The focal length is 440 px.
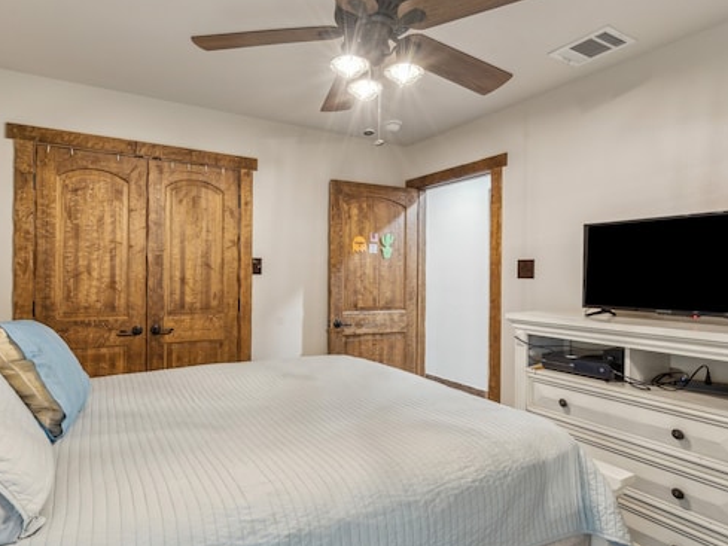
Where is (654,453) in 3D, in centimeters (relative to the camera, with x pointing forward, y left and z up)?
(206, -128, -80)

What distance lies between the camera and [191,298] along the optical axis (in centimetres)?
326

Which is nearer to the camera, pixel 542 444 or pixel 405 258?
pixel 542 444

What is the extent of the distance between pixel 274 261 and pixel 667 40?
9.54ft

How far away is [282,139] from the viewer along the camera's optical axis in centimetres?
370

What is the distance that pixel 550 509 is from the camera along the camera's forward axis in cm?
141

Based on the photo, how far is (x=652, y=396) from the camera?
2.08m

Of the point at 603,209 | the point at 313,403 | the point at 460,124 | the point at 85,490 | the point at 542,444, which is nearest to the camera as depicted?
the point at 85,490

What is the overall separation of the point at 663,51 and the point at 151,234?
3.39 meters

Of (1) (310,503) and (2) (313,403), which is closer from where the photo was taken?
(1) (310,503)

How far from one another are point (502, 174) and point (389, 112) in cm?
101

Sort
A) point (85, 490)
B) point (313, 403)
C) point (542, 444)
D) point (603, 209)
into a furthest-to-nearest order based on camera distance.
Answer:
point (603, 209)
point (313, 403)
point (542, 444)
point (85, 490)

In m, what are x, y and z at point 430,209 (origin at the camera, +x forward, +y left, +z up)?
(5.26, -0.78, 0.77)

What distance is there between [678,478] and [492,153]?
2396 millimetres

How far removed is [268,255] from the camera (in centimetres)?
363

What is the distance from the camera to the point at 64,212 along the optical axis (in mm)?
2808

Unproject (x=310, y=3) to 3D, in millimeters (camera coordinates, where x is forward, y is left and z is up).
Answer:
(2022, 257, 1271)

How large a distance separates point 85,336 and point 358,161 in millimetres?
2667

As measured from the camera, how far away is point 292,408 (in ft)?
5.50

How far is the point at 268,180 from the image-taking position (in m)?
3.63

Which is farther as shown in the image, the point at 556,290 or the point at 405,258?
the point at 405,258

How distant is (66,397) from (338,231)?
2.75 metres

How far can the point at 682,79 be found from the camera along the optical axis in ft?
8.11
